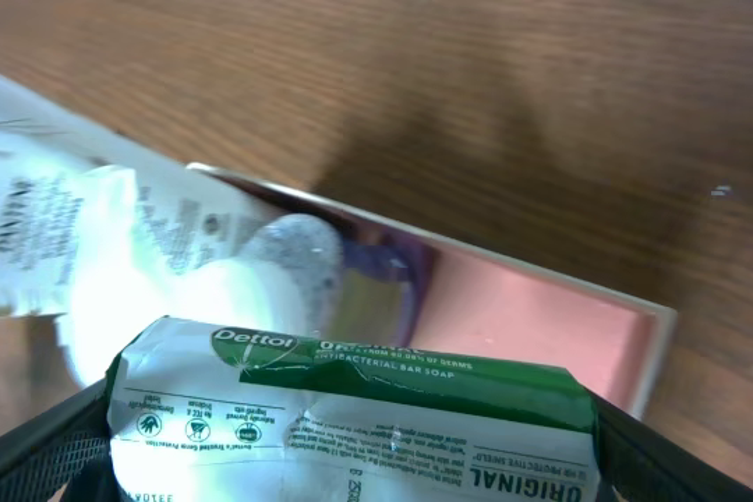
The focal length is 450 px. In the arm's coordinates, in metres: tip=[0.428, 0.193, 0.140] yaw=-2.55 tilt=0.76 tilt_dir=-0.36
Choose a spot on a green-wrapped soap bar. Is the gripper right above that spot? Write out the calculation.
Green-wrapped soap bar: at (357, 406)
Where the gripper would land: (338, 415)
Error right in the image: about 0.014 m
Error up in the image: about 0.006 m
Image right, in the arm's axes = (cos(yaw), sin(yaw)) = (cos(-2.55), sin(-2.55)) = (-0.830, -0.558)
Image up, in the arm's axes = (-sin(yaw), cos(yaw)) = (0.558, -0.830)
Move = error right * image right + error up * image up = 0.014 * (-0.830, -0.558) + 0.006 * (0.558, -0.830) = (-0.008, -0.013) m
New position = tip + move = (0.428, 0.193) + (-0.008, -0.013) = (0.420, 0.180) m
Distance to move = sqrt((-0.008)^2 + (-0.013)^2) = 0.015 m
Lined up (within 0.02 m)? 0.015 < 0.02, so yes
